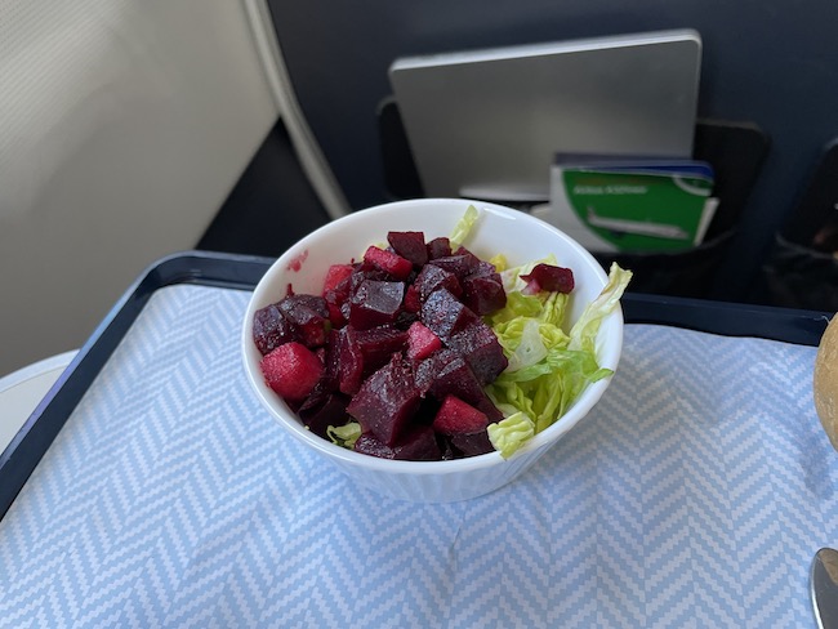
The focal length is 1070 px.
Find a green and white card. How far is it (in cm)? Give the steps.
Location: (632, 204)
Opposite edges: (534, 212), (716, 205)
Span in the image = √((716 − 534)² + (212 − 205)²) = 182 px
Physical span ≈ 17.7 cm
Distance from the camera = focal length × physical span ÷ span in the image = 1070 × 17.7 ÷ 182 = 104.1 cm
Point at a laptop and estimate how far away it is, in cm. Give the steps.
Location: (544, 110)
Opposite edges: (405, 130), (696, 84)
Span in the image = √((696 − 405)² + (130 − 84)²) = 295 px
Physical span ≈ 28.0 cm
Distance from the camera = focal length × physical span ÷ span in the image = 1070 × 28.0 ÷ 295 = 101.6 cm
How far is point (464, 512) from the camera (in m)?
0.736
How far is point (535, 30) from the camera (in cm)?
99.6
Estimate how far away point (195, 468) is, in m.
0.770
